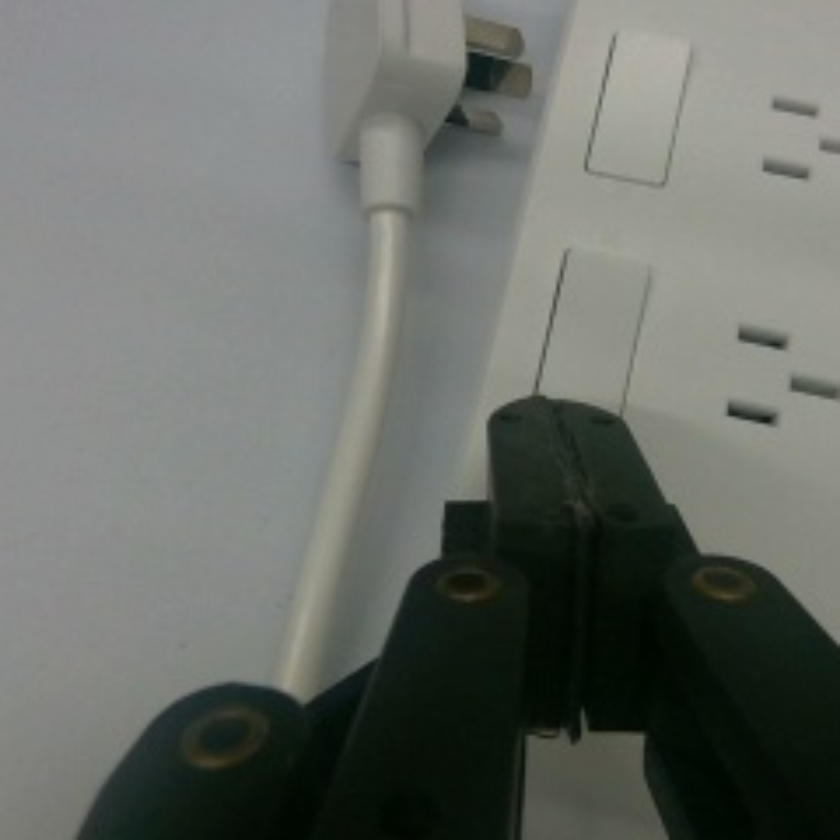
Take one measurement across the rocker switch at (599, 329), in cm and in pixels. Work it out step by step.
Real span ≈ 1.4 cm
Opposite edges: (552, 320), (638, 338)
Apparent span = √((638 − 552)² + (338 − 320)²) = 88 px
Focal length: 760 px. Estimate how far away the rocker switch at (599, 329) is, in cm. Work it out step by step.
Distance = focal length × real span / apparent span = 760 × 1.4 / 88 = 12.1 cm
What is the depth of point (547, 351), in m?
0.120
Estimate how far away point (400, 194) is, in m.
0.133
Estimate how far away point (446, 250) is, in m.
0.153
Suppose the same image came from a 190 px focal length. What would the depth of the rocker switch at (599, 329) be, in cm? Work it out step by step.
Distance = focal length × real span / apparent span = 190 × 1.4 / 88 = 3.0 cm
